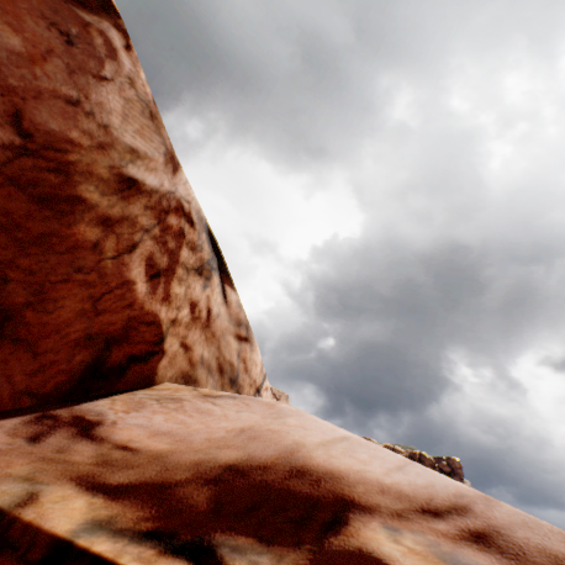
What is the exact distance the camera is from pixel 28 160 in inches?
203

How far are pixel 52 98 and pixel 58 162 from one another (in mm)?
1069

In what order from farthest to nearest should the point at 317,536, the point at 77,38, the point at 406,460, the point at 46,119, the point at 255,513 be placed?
the point at 77,38
the point at 46,119
the point at 406,460
the point at 255,513
the point at 317,536

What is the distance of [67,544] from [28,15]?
727 cm

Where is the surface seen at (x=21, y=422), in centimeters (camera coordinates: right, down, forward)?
(-336, 178, 496)

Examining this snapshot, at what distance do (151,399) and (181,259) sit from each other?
2755 millimetres

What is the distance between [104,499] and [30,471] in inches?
38.7

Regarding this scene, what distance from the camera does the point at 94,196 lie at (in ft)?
19.5

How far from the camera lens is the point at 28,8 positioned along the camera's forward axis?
19.4 feet

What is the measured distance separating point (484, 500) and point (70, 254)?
5802 millimetres

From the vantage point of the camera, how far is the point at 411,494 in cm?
363

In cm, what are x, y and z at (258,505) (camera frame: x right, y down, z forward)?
(-22, 183, 335)

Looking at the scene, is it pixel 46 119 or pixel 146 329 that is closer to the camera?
pixel 46 119

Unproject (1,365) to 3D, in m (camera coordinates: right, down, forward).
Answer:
(-3.84, 1.12, 5.23)

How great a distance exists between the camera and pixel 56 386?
5.70 metres

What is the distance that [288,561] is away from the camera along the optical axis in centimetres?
268

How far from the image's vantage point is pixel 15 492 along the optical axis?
129 inches

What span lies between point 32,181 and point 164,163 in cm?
245

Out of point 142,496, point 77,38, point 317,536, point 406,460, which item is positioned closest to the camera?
point 317,536

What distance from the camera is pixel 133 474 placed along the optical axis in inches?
154

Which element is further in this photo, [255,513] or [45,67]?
[45,67]

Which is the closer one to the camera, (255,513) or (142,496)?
(255,513)

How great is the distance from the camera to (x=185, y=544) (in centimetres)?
282
